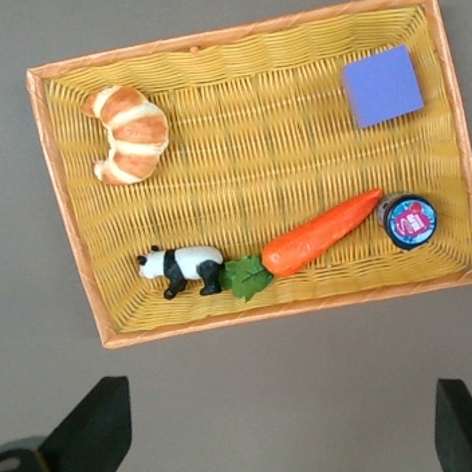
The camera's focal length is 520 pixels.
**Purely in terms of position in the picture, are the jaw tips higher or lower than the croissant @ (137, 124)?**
lower

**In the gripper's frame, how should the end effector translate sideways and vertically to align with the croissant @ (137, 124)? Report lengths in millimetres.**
163 to the left and 119 up

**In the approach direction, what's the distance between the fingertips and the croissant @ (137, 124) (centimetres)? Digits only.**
35.1

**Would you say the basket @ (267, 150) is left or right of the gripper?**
left

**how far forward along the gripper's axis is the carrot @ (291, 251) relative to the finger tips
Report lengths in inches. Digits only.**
14.5

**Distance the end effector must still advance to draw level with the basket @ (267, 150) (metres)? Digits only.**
0.399

